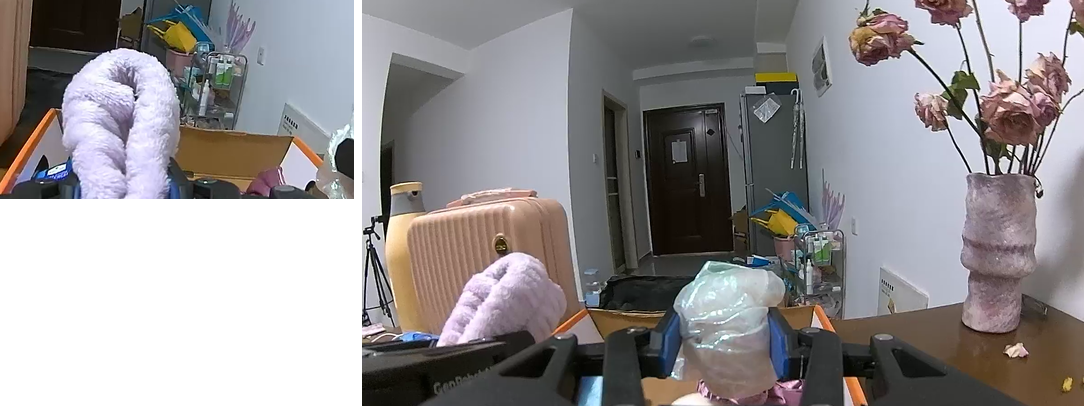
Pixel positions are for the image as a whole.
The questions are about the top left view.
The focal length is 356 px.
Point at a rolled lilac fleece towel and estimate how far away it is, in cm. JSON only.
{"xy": [122, 141], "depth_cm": 13.7}
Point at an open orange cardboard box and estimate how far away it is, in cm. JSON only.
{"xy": [30, 155], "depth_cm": 32.5}
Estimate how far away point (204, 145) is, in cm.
44.5
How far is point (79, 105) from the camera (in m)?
0.146
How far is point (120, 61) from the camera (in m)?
0.170
